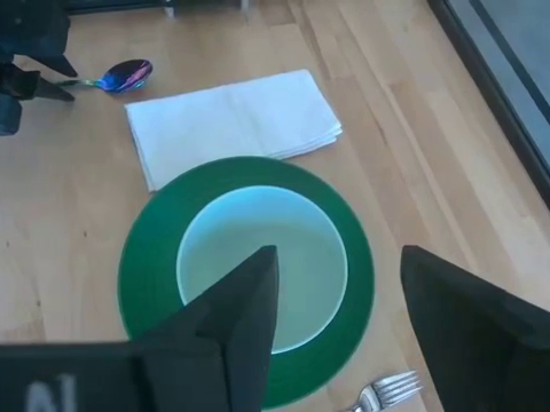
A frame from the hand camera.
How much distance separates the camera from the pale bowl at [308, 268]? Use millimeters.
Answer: 389
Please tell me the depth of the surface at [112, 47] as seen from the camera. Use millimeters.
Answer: 497
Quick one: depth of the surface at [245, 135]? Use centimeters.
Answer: 46.4
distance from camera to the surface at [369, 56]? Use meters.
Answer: 0.554
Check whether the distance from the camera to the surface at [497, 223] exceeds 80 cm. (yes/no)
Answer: No.
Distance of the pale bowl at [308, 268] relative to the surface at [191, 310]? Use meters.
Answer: 0.326
